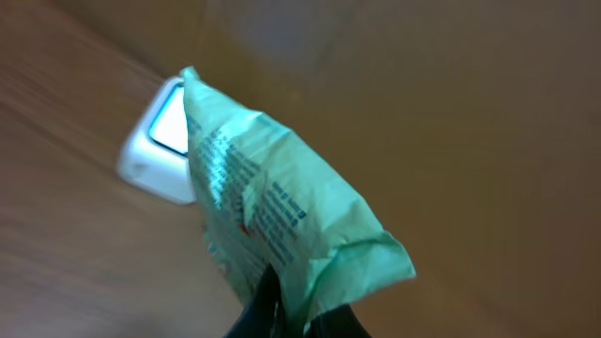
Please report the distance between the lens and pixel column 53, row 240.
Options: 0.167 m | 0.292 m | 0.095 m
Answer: 0.292 m
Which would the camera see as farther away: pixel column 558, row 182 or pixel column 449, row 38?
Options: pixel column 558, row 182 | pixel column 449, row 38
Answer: pixel column 558, row 182
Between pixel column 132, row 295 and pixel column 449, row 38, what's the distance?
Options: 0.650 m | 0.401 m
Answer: 0.401 m
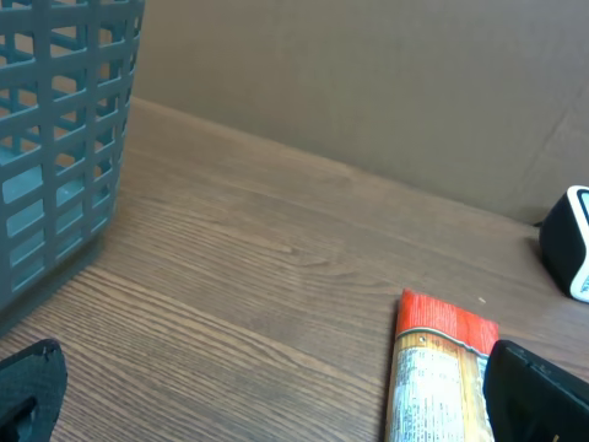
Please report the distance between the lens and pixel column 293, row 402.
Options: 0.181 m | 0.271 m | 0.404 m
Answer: 0.271 m
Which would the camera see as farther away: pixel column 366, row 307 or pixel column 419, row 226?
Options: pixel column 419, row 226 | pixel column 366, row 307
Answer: pixel column 419, row 226
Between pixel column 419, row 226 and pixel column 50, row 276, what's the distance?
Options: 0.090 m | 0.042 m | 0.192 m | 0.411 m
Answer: 0.411 m
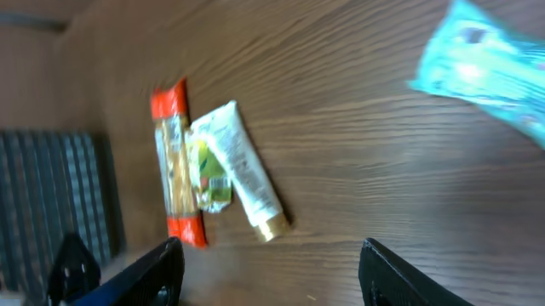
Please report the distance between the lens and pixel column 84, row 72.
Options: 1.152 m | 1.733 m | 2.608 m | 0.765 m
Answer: 0.765 m
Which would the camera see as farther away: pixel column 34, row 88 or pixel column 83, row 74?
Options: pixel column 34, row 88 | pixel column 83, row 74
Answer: pixel column 34, row 88
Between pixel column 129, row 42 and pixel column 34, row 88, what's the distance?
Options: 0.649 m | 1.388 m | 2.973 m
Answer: 0.649 m
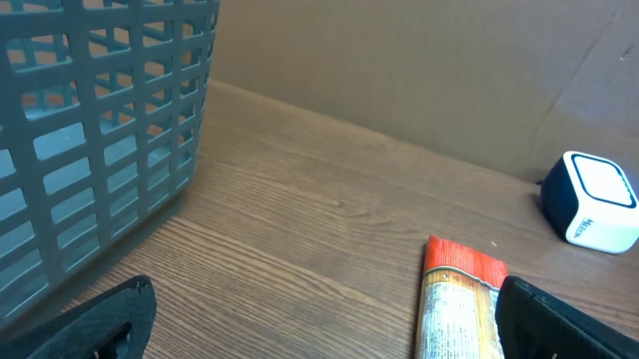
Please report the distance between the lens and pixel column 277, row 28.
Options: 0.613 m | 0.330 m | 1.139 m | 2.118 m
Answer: 0.613 m
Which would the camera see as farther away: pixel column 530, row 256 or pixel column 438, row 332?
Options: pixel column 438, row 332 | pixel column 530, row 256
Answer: pixel column 530, row 256
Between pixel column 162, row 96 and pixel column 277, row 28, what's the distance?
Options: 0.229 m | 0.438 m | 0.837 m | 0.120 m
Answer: 0.438 m
